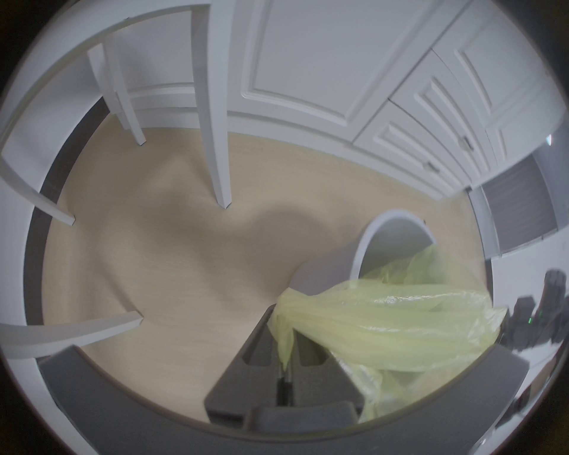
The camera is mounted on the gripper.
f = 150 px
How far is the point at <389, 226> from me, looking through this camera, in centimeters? about 18.5 cm
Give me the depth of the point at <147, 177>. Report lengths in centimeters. about 31.2 cm
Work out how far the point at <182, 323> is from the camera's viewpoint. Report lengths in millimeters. about 248 mm
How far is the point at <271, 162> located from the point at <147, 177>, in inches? about 13.9 in
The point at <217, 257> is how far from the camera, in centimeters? about 31.1 cm
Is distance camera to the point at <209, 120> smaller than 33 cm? yep
